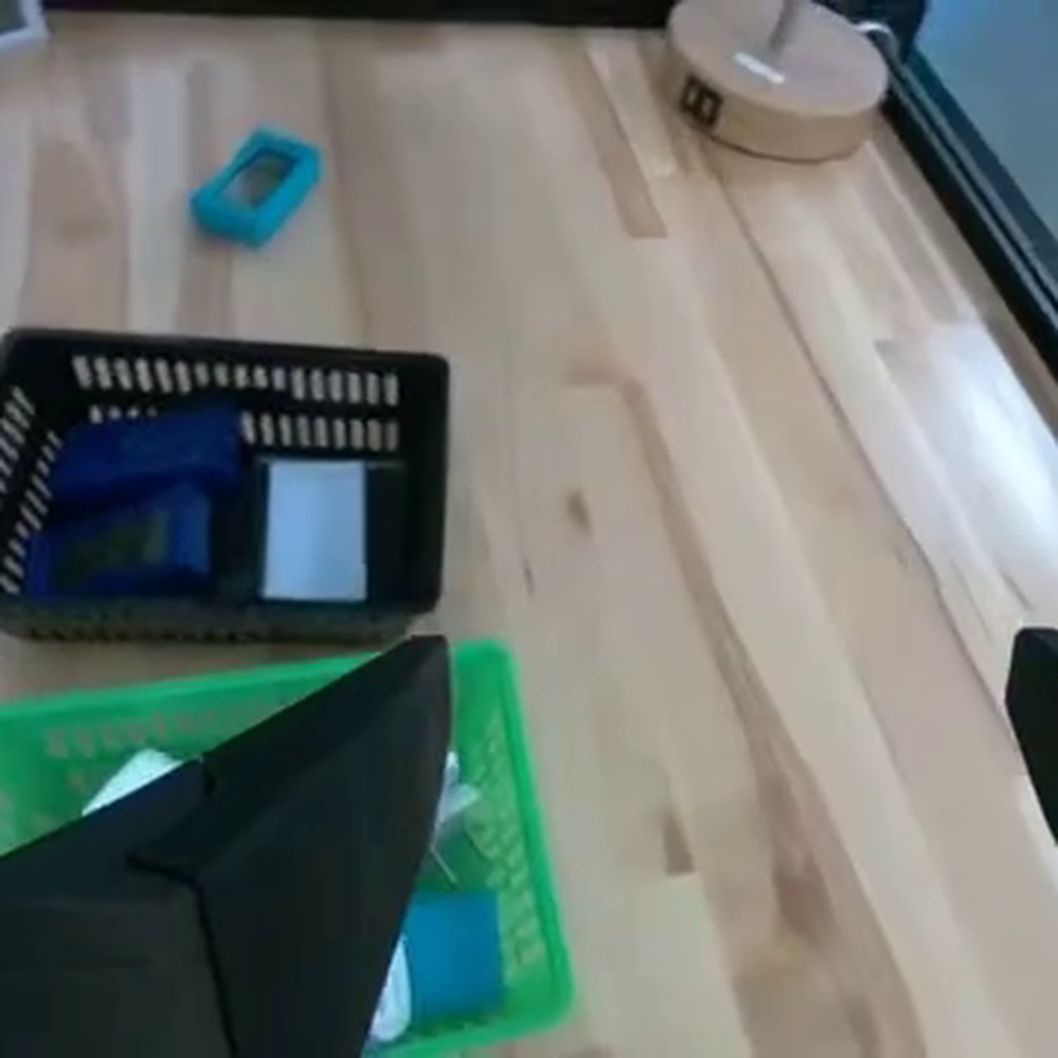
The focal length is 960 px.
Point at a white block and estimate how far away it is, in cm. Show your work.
Location: (318, 530)
Opposite edges: (265, 530), (365, 530)
Apparent span = 365 − 265 = 100 px
True span ≈ 3.6 cm
Depth = focal length × true span ÷ apparent span = 960 × 3.6 ÷ 100 = 34.6 cm
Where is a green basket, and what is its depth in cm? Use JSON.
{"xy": [77, 753], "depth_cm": 28.3}
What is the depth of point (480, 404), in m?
0.429
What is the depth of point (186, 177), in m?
0.472
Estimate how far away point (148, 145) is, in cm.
47.8
